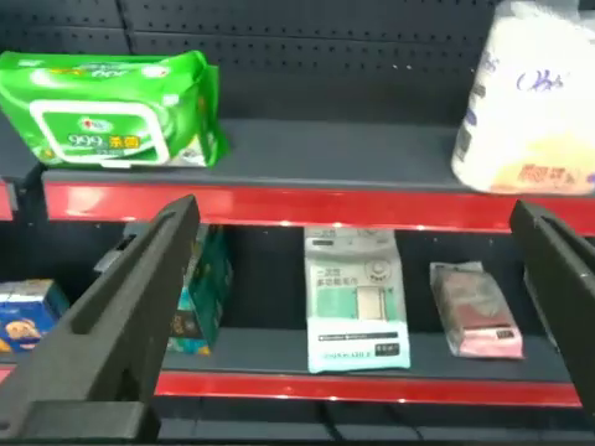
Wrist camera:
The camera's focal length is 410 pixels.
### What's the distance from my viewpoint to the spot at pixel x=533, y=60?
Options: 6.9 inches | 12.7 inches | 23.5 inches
12.7 inches

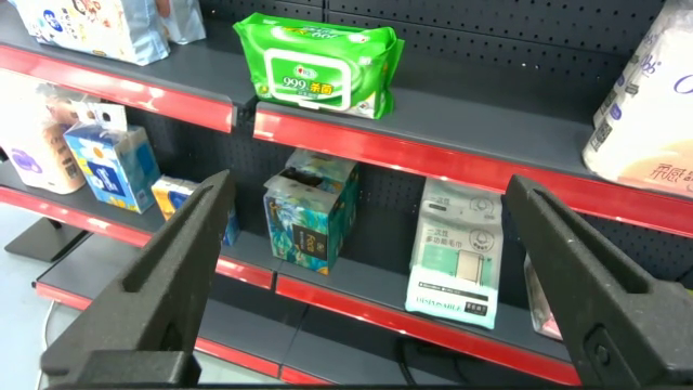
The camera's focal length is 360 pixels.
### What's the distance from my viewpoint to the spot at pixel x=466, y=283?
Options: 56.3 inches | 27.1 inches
27.1 inches

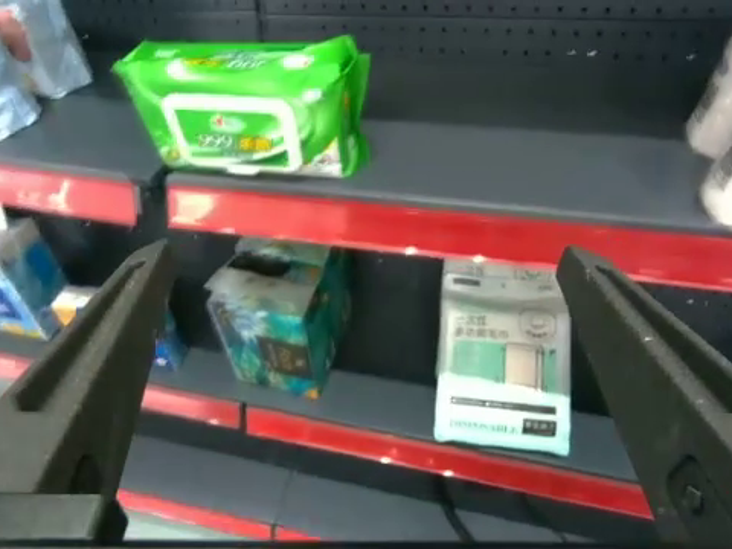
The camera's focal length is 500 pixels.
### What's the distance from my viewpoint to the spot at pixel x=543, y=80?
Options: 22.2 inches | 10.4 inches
22.2 inches

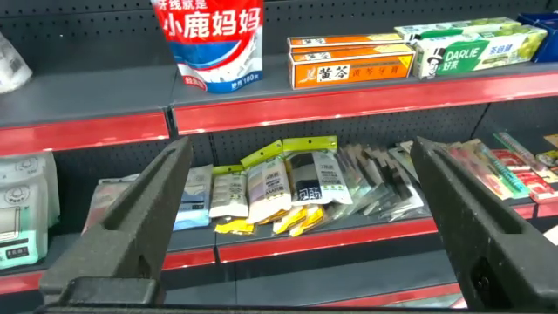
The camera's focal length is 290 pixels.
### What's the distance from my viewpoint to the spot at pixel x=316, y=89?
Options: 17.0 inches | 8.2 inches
17.0 inches

